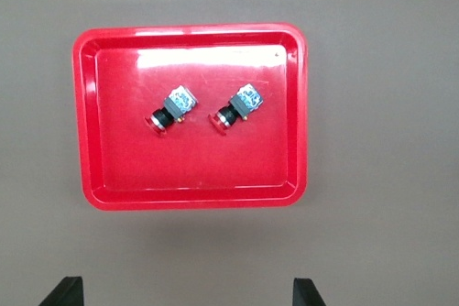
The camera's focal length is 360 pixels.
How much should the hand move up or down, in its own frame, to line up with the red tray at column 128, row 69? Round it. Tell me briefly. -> It's 15 cm up.
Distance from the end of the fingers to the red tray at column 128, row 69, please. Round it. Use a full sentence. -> Measured from the fingertips, the red tray at column 128, row 69 is 42 cm away.
